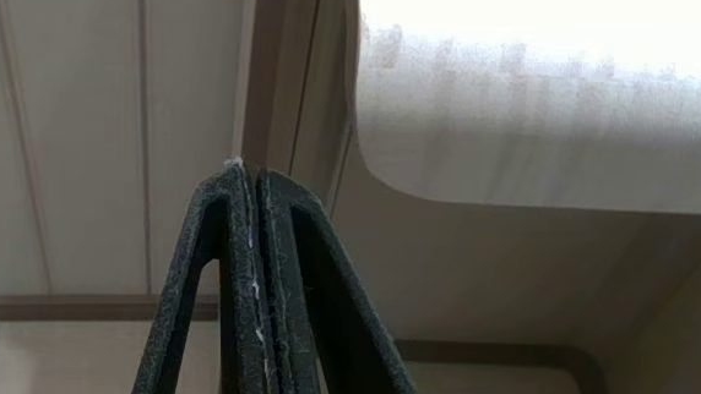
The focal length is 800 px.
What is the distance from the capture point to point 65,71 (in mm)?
701

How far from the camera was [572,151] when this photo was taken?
10.68 inches

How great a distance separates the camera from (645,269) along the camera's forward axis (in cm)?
94.8

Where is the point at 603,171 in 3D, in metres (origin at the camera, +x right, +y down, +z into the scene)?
(0.079, -0.008, 0.280)

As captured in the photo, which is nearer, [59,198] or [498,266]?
[59,198]

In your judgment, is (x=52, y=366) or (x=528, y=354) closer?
(x=52, y=366)

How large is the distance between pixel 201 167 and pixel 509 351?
1.581 ft

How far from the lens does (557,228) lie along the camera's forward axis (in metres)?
0.884

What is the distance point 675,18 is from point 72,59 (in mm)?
554

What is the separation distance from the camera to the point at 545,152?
0.886ft

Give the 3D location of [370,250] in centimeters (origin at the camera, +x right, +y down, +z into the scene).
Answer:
(1.9, 5.8, 88.7)

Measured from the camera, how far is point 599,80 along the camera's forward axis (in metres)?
0.260

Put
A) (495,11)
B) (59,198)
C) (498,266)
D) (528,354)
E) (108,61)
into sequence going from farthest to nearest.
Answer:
(528,354)
(498,266)
(59,198)
(108,61)
(495,11)

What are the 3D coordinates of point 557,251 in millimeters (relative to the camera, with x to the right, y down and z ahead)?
(214, 59, 915)

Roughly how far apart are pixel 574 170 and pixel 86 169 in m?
0.630

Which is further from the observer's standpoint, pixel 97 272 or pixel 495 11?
pixel 97 272

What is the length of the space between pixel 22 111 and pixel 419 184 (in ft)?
1.874

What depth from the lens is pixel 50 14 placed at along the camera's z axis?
2.130ft

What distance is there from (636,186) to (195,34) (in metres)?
0.484

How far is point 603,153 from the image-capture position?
273 mm

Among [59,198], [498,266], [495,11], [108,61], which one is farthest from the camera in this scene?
[498,266]

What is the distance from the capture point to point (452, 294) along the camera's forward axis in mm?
969

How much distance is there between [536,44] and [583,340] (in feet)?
2.890
